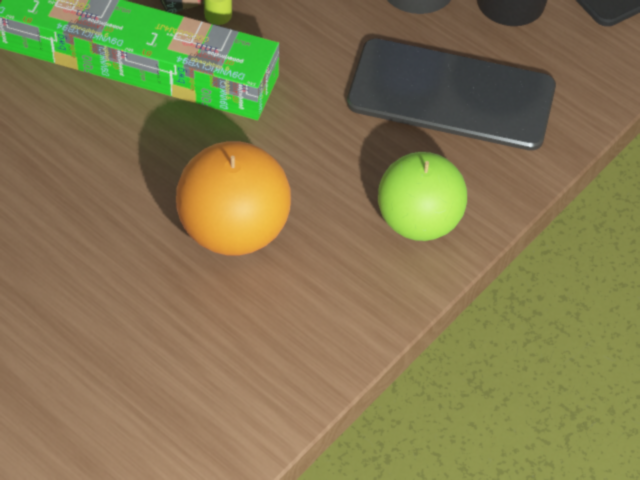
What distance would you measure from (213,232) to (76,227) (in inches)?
4.51

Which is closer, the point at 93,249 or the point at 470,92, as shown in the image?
the point at 93,249

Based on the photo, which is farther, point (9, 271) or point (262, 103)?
point (262, 103)

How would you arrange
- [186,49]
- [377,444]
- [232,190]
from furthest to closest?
[377,444] → [186,49] → [232,190]

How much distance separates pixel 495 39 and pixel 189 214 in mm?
310

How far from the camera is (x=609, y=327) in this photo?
75.94 inches

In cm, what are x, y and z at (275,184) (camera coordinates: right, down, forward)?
(-3.0, -3.8, 113.6)

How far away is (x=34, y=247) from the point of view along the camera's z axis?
3.854 feet

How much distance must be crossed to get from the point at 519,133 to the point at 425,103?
0.073 metres

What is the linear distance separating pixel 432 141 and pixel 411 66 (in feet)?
0.220

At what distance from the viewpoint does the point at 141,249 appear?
117.7 centimetres

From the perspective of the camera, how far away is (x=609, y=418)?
6.105ft

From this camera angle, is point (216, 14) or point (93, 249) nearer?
point (93, 249)

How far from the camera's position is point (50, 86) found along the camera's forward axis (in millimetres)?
1258

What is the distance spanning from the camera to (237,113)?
1246 mm

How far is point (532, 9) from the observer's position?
1.292 m

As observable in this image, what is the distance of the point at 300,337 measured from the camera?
3.738 feet

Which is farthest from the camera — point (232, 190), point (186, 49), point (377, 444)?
point (377, 444)

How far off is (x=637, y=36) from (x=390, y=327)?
0.335m

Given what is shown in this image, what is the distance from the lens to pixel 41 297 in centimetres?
115.1

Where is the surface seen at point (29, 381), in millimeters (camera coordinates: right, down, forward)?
(-193, 94, 1114)

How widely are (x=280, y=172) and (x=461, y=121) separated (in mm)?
167

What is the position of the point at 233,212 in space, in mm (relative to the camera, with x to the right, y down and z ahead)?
(-58, -18, 1122)
